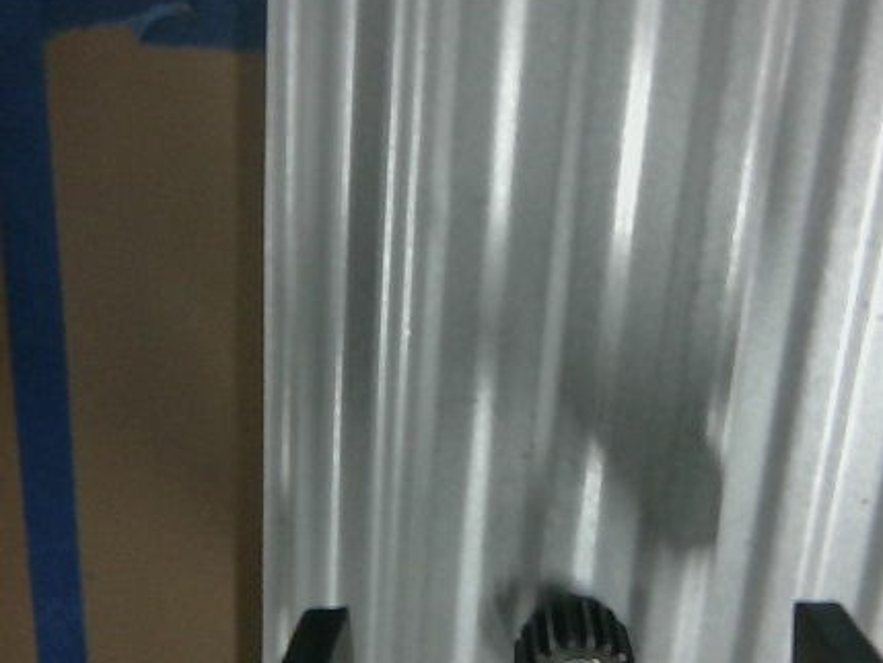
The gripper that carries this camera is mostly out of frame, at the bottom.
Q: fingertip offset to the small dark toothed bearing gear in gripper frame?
The three-part move needed to put the fingertips on the small dark toothed bearing gear is 0.1 cm to the right, 0.7 cm down and 0.9 cm forward.
